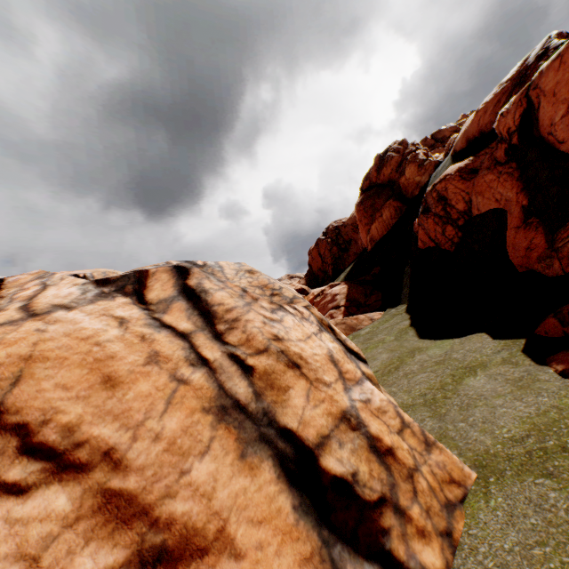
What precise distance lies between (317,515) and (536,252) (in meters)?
13.1

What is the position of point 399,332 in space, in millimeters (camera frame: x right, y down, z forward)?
(6162, 2593, 15227)

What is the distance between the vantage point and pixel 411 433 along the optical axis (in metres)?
5.86

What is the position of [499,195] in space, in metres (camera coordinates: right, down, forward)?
(10.42, -4.34, 13.80)

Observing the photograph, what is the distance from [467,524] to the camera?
188 inches

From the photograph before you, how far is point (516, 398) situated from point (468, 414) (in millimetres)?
1162

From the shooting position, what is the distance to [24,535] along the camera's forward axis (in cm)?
294

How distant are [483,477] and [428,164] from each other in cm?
2771

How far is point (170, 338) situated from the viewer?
5363 millimetres

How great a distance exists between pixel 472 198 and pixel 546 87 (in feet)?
17.1

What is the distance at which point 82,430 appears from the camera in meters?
3.78

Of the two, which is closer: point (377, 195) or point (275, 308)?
point (275, 308)

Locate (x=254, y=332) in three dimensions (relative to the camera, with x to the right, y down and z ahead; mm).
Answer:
(-643, 1027, 6141)

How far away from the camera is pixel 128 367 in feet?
15.0

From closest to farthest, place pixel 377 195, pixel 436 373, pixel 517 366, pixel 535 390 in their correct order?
pixel 535 390, pixel 517 366, pixel 436 373, pixel 377 195

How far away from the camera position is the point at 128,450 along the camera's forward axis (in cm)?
382

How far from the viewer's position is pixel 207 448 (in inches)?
165

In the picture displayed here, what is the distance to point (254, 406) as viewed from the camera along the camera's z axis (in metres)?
4.91

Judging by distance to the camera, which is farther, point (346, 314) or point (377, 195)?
point (377, 195)

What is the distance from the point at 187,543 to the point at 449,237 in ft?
59.2

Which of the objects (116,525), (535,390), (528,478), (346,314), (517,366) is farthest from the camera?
(346,314)

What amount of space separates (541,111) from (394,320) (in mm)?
11790
